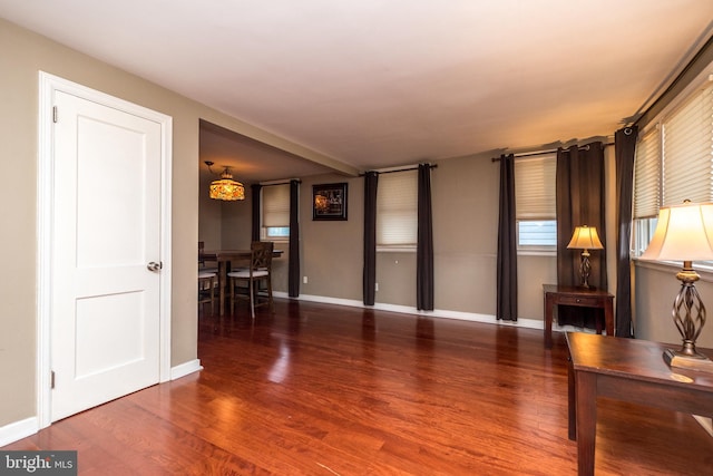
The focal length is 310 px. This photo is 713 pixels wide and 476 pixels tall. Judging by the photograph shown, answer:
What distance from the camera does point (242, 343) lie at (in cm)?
330

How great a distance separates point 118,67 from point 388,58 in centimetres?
184

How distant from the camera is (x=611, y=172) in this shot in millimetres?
3514

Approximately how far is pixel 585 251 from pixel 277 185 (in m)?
4.96

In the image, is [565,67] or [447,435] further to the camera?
[565,67]

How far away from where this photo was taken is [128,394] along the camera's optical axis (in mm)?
2205

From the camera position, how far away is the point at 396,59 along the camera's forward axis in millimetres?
2018

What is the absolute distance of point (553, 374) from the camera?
258cm

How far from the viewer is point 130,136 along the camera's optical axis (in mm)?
2217

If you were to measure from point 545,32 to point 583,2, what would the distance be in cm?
22

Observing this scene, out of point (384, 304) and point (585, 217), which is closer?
point (585, 217)

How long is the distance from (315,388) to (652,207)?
3.21 meters

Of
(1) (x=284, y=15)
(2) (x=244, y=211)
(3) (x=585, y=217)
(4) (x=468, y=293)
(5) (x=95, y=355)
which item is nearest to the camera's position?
(1) (x=284, y=15)

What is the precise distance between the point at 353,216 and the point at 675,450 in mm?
4357

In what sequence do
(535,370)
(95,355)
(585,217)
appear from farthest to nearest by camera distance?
1. (585,217)
2. (535,370)
3. (95,355)

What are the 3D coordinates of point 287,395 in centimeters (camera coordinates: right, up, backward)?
(-49, -111, -221)

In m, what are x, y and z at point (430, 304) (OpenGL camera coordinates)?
(1.08, -0.98, -4.56)

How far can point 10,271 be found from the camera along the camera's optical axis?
5.57ft

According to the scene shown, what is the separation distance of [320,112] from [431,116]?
3.45 feet

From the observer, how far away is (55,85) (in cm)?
185

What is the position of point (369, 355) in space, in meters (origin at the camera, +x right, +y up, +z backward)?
(0.12, -1.13, -3.03)

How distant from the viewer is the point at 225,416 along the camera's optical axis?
76.1 inches

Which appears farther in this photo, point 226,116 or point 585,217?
point 585,217
